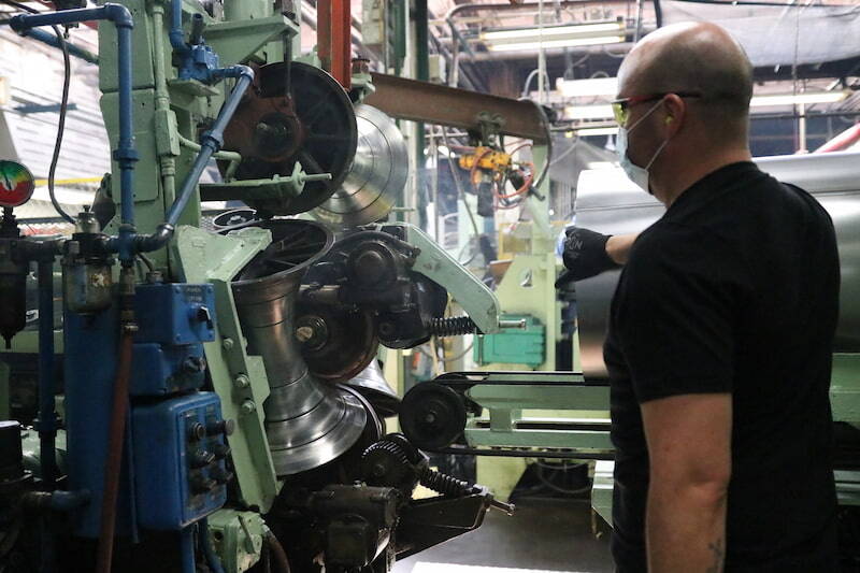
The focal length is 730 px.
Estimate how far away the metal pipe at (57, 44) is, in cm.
211.7
